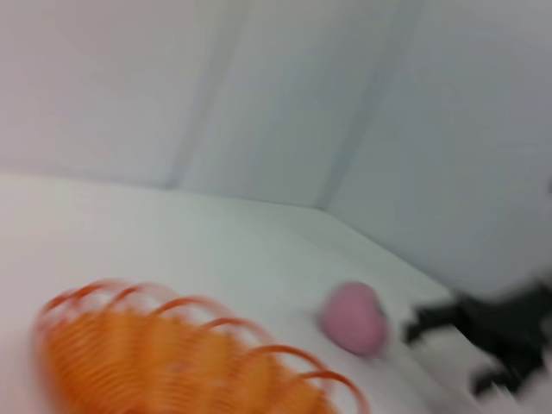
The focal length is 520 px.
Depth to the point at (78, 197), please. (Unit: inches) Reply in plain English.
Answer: Estimated at 19.9 inches.
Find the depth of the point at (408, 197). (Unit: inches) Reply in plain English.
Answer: The camera is 35.0 inches from the point at (408, 197).
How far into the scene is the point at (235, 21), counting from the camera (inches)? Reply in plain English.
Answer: Depth: 24.8 inches.
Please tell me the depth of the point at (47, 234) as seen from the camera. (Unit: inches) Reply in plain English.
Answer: I'd estimate 16.0 inches.
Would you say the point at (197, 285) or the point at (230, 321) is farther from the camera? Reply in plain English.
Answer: The point at (197, 285) is more distant.
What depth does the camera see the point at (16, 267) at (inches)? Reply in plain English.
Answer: The camera is 13.4 inches from the point at (16, 267).
